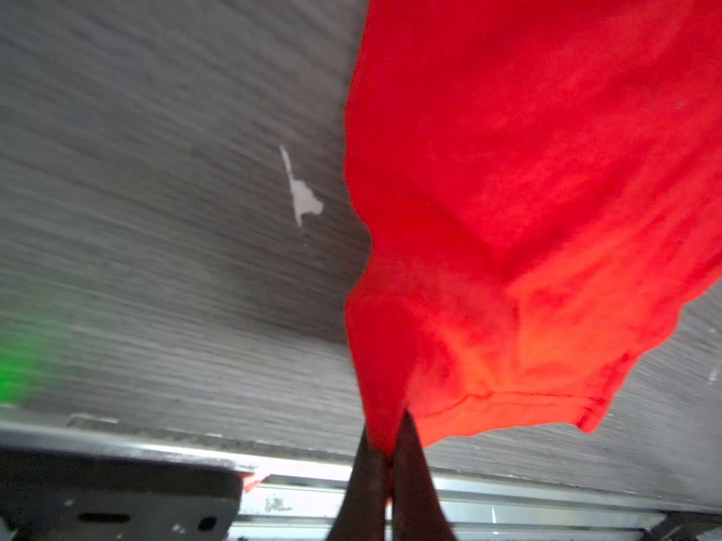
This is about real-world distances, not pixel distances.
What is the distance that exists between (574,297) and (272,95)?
126 millimetres

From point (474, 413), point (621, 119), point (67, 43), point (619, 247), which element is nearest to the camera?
point (67, 43)

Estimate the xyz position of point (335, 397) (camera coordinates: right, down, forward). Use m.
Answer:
(-0.010, 0.049, 0.128)

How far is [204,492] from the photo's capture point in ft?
0.424

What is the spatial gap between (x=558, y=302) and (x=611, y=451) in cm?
16.3

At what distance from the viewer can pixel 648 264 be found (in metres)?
0.117

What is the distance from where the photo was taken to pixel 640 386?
6.54 inches

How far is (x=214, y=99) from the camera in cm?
7.3

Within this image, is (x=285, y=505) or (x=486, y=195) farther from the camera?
(x=285, y=505)

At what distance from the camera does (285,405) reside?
0.126 meters

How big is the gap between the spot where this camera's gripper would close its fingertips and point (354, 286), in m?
0.044

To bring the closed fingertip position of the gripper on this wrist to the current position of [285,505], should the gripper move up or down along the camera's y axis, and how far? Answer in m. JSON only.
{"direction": "down", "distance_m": 0.059}

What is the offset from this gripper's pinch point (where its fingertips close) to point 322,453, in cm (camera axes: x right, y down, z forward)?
(-2.4, 3.1, 5.0)

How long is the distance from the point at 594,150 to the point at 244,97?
104 millimetres

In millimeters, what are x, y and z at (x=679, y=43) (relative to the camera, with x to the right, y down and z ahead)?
(94, -63, 80)

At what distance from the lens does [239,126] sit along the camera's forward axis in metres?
0.077

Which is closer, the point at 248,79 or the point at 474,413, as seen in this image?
the point at 248,79

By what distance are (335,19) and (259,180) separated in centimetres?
4.0

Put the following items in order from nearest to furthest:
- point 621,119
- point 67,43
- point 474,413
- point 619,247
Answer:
point 67,43, point 621,119, point 619,247, point 474,413

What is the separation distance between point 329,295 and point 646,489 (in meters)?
0.332

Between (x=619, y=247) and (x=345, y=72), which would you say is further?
(x=619, y=247)

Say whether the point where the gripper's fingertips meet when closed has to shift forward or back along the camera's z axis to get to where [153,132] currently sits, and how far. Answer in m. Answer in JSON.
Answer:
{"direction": "back", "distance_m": 0.021}

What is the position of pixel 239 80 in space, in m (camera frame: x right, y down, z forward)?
(-0.028, -0.042, 0.072)

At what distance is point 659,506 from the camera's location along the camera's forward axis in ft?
0.882

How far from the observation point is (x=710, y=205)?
0.109m

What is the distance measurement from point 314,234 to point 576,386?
0.490 ft

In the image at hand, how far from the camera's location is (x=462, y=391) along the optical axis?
0.125 metres
